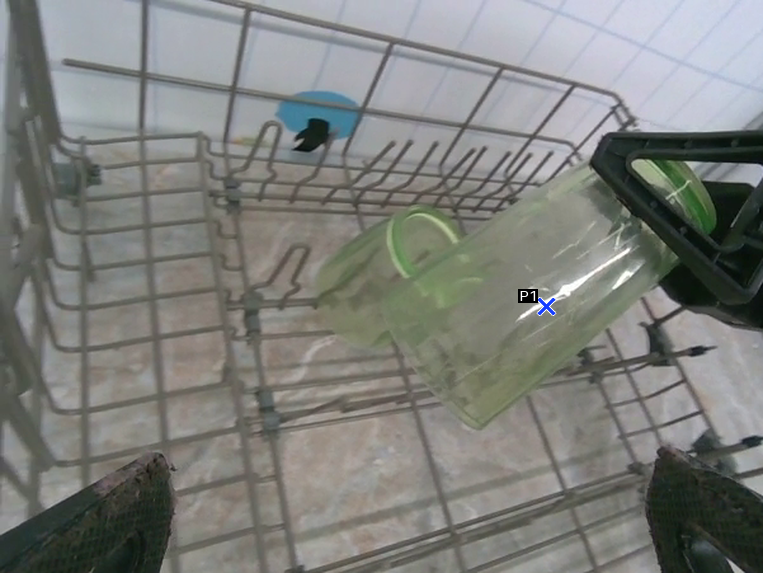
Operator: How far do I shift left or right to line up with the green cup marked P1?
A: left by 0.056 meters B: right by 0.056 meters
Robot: B: right by 0.056 meters
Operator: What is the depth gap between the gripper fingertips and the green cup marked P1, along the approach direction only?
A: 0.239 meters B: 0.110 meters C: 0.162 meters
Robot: B: 0.110 meters
